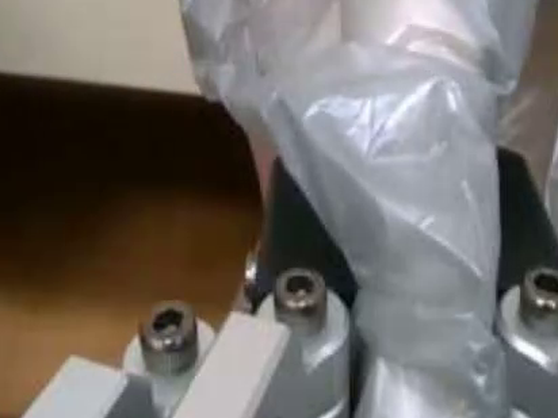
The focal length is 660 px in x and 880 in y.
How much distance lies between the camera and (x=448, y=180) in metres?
0.098

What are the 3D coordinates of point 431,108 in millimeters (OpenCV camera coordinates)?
(24, -12, 100)

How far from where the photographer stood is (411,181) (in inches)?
3.85

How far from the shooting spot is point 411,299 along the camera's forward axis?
98mm

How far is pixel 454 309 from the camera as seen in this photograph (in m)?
0.096

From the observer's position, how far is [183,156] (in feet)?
2.146

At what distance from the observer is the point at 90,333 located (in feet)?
1.721

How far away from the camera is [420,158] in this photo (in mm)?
99

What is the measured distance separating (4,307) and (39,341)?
39 mm

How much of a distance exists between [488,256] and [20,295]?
499mm

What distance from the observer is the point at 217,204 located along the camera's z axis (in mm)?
620

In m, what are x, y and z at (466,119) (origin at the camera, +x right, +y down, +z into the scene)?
(0.029, -0.010, 0.101)

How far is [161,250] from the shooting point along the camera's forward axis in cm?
58.0

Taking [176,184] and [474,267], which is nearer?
[474,267]

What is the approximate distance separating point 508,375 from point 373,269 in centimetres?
2.3

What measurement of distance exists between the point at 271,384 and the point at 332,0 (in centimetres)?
5.5

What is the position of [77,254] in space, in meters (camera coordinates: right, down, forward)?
(-0.166, 0.027, 0.568)

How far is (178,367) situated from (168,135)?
0.590m

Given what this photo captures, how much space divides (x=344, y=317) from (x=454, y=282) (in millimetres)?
16
